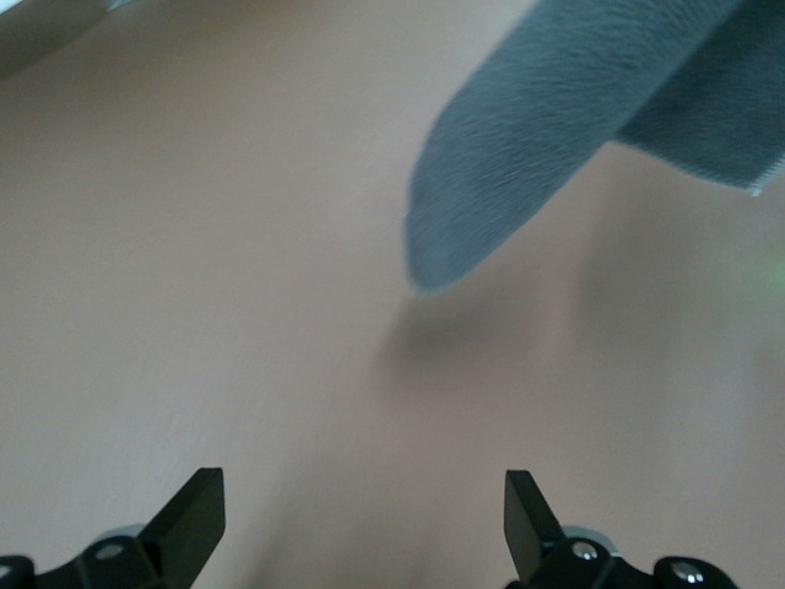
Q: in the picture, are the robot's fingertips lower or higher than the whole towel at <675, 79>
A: lower
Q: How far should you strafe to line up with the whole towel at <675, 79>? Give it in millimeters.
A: 128 millimeters to the right
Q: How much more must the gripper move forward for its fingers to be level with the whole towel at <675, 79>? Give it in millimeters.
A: 49 millimeters
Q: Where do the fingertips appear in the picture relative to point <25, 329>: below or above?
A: below
